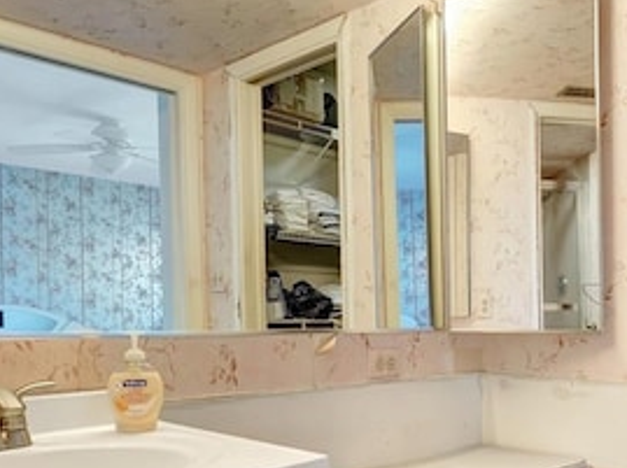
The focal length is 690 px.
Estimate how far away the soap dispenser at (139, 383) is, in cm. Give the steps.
Edge pixels: (130, 335), (151, 430)
Real size ≈ 17.6 cm
Size in pixels = √((151 - 130)² + (430 - 335)²) = 97 px
Distance from the camera = focal length × real size / size in pixels = 690 × 17.6 / 97 = 125.2 cm
